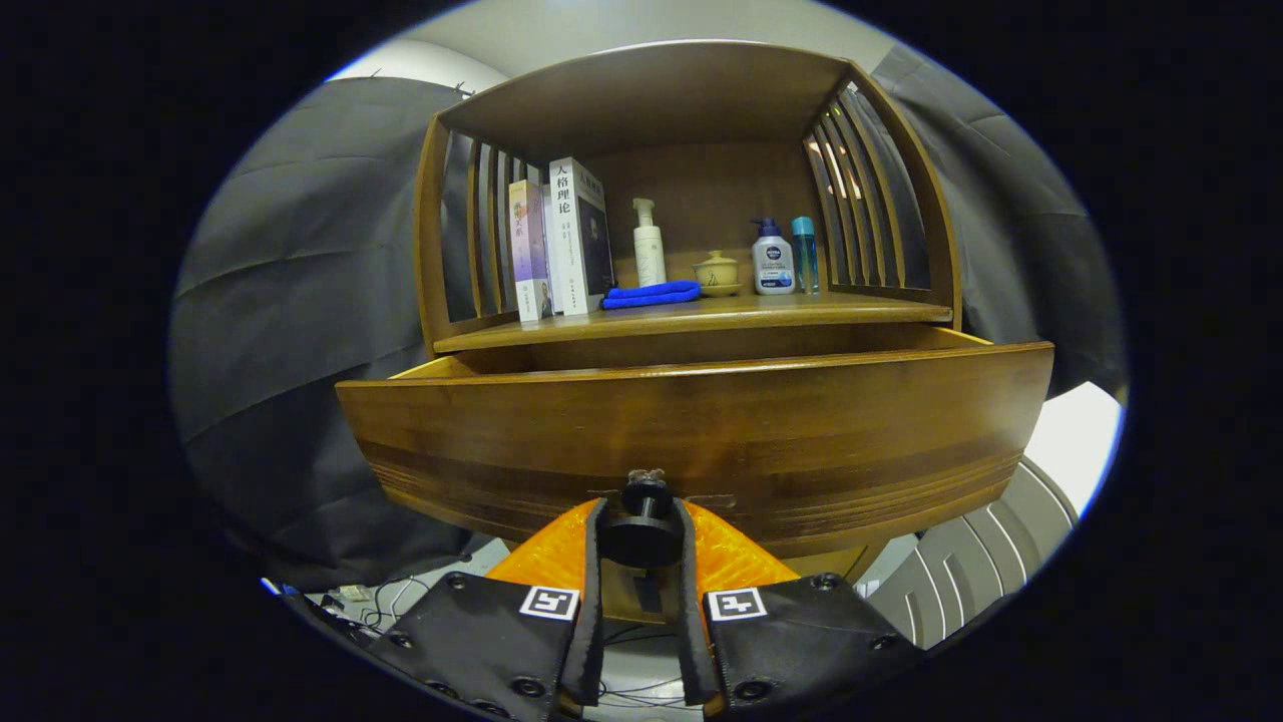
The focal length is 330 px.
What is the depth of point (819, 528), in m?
0.145
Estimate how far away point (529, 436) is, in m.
0.151
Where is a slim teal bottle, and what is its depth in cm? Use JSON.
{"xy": [804, 229], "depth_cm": 42.5}
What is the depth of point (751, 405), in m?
0.128
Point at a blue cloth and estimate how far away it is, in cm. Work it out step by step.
Position in the image: (679, 292)
Edges: (603, 299), (698, 289)
Size in the image = √((698 − 603)² + (299 − 289)²) = 96 px
True size ≈ 13.5 cm
Distance from the camera = focal length × true size ÷ size in the image = 330 × 13.5 ÷ 96 = 46.4 cm
